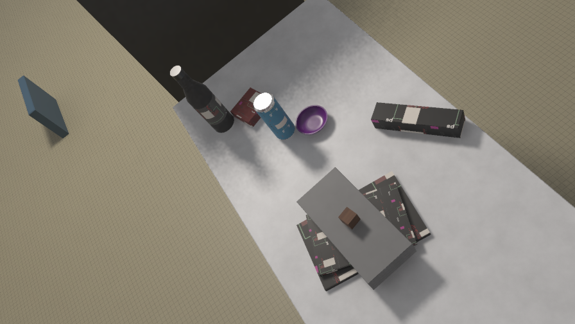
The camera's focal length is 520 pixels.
depth from camera for the box at [367, 238]
(Unit: centimeters) Format: JSON
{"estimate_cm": 100.0}
please estimate depth for the bowl at [311, 119]
(Unit: centimeters) Format: JSON
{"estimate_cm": 126.3}
How far is the box at [367, 238] located from the bottle at [203, 101] in centimeters? Format: JSON
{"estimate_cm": 52.9}
camera to the bottle at [203, 101] distance pls
(Unit: centimeters) Format: JSON
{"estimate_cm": 125.6}
I'd like the distance from the camera to the surface at [283, 301]. (Unit: centimeters) Format: JSON
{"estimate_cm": 200.1}
